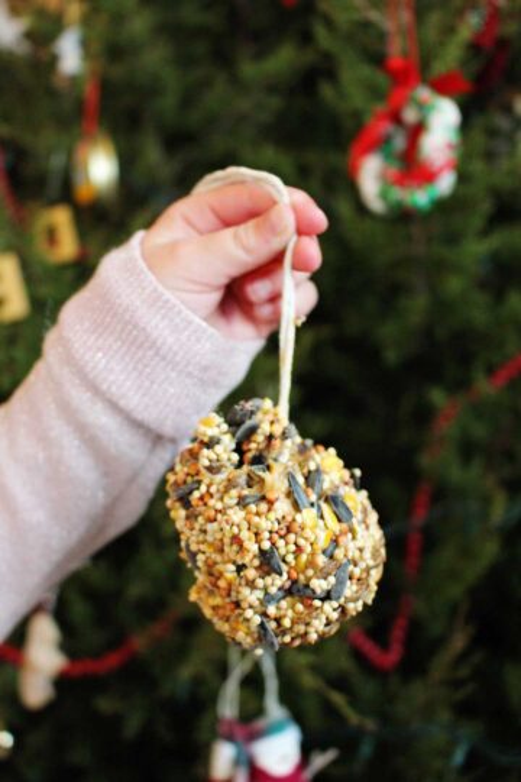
From the viewpoint of this photo, the birdseed ball at pixel (274, 529) is 41cm away.
From the viewpoint of this photo, the gold bell ornament at pixel (93, 155) is 76cm away.
From the viewpoint of this photo, the hanging string at pixel (288, 278) is 43cm away.
From the viewpoint of this photo, the knit sleeve cuff at pixel (146, 345) is 47cm away.
